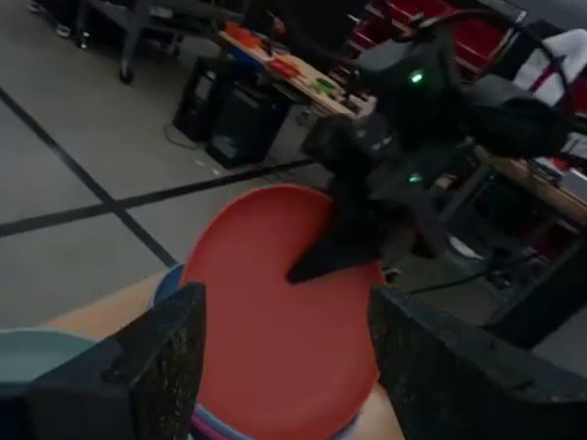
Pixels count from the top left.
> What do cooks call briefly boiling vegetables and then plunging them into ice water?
Blanching
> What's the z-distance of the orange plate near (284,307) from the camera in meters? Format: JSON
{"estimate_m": 0.38}
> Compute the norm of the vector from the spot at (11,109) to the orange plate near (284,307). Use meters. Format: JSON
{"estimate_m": 2.66}
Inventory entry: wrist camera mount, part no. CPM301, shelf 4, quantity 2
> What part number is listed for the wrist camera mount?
CPM301
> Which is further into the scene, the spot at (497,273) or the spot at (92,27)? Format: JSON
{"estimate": "spot at (92,27)"}
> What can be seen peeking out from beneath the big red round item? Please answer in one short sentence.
Something blue with a rounded edge is partly visible under it.
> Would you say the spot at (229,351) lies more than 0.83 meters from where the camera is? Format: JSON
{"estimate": false}
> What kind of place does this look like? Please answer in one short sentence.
It looks like a robotics lab or workshop with a grey floor marked by dark lines.
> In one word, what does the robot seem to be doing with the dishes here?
Stacking
